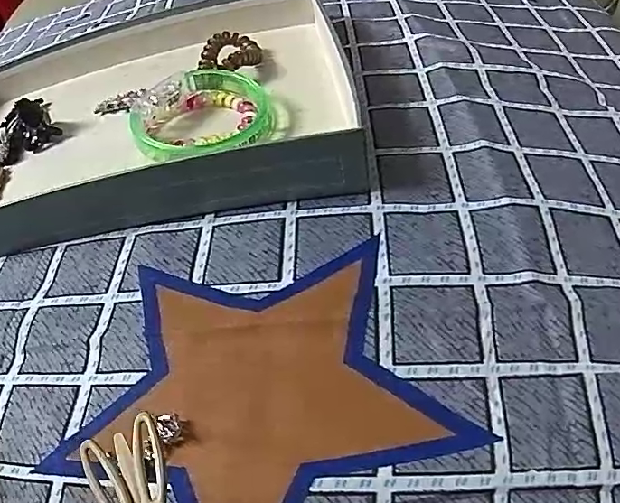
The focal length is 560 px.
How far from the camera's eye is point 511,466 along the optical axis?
0.164 m

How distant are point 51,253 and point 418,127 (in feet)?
0.667

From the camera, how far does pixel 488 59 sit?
339mm

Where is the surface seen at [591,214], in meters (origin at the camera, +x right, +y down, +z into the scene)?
(0.134, -0.026, 0.240)

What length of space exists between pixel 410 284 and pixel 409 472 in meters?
0.078

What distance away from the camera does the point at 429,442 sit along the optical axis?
0.173m

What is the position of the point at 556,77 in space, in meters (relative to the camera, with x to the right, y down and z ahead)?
(0.164, -0.120, 0.325)

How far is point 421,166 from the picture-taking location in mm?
270

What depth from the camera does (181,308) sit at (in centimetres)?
22.4

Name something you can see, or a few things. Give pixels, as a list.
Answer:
- brown beaded bracelet (233, 54)

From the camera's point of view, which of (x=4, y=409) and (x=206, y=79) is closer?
(x=4, y=409)

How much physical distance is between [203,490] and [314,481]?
3.8cm

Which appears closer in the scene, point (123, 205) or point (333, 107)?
point (123, 205)

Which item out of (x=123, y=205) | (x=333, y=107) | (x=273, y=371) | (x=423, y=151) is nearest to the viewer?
(x=273, y=371)

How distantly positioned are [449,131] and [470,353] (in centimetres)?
13.6

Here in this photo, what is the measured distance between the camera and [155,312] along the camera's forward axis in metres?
0.224

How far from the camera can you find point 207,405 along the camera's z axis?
0.191m

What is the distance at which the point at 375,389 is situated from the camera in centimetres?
18.9
